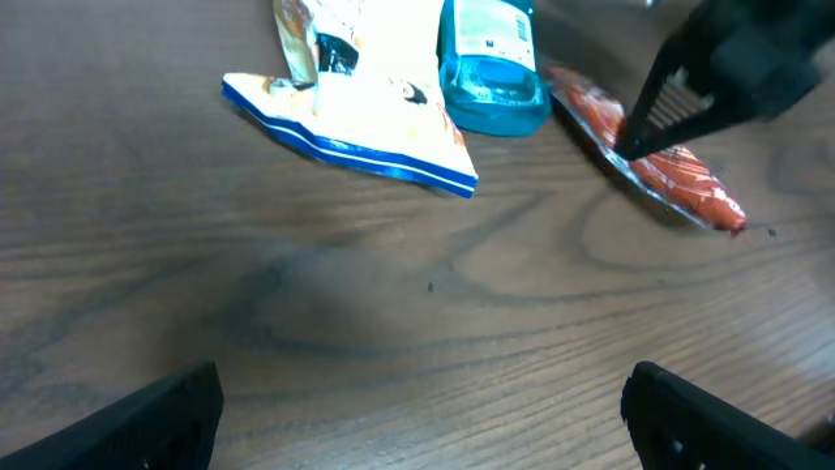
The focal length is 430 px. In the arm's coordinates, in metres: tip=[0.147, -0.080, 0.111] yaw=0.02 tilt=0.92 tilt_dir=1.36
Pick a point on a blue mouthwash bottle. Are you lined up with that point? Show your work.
Blue mouthwash bottle: pixel (497, 95)
Spot straight below the gripper: (345, 409)
Gap right in the picture ≈ 0.075 m
Gap up in the picture ≈ 0.183 m
Picture right, in the arm's axes = (cos(yaw), sin(yaw)) = (cos(0.02), sin(0.02)) = (1.000, 0.020)
Picture up, in the arm's axes = (-sin(yaw), cos(yaw)) = (-0.020, 1.000)
Move = gap right * picture right + gap up * picture up = 0.075 * (1.000, 0.020) + 0.183 * (-0.020, 1.000) = (0.071, 0.184) m
New position = tip + move = (0.147, -0.080) + (0.071, 0.184) = (0.218, 0.104) m
Distance to move = sqrt(0.071^2 + 0.184^2) = 0.197 m
Lined up (within 0.02 m)? 0.197 >= 0.02, so no
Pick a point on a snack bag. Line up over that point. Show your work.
Snack bag: pixel (355, 111)
Spot straight below the gripper: (345, 409)
Gap right in the picture ≈ -0.012 m (measured parallel to the ground, though from here the point appears right of the landing spot)
Gap up in the picture ≈ 0.139 m
Picture right, in the arm's axes = (cos(yaw), sin(yaw)) = (cos(0.02), sin(0.02)) = (1.000, 0.020)
Picture up, in the arm's axes = (-sin(yaw), cos(yaw)) = (-0.020, 1.000)
Move = gap right * picture right + gap up * picture up = -0.012 * (1.000, 0.020) + 0.139 * (-0.020, 1.000) = (-0.015, 0.139) m
New position = tip + move = (0.147, -0.080) + (-0.015, 0.139) = (0.132, 0.059) m
Distance to move = sqrt((-0.015)^2 + 0.139^2) = 0.140 m
Already lined up (within 0.02 m)? 0.140 >= 0.02, so no
